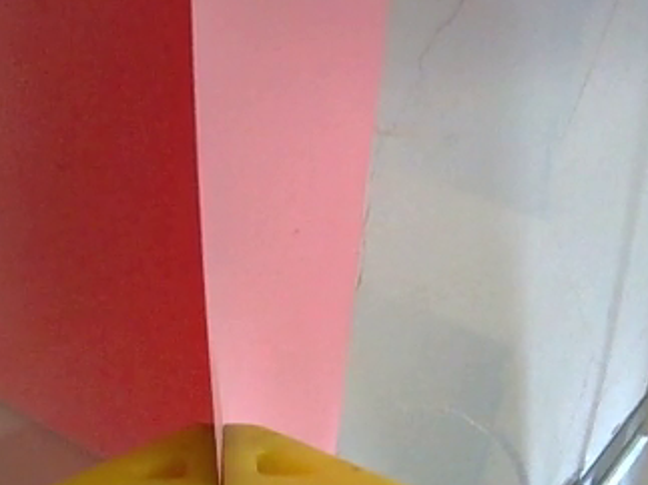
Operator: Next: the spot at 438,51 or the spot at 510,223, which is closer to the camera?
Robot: The spot at 438,51.
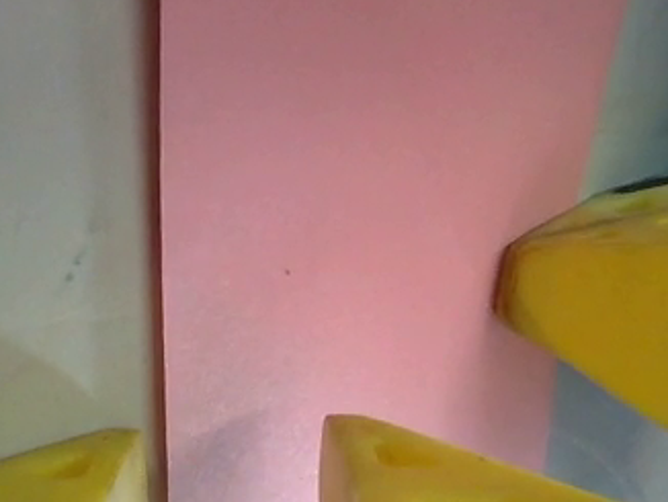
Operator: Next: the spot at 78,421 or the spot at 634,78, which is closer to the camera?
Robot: The spot at 78,421.
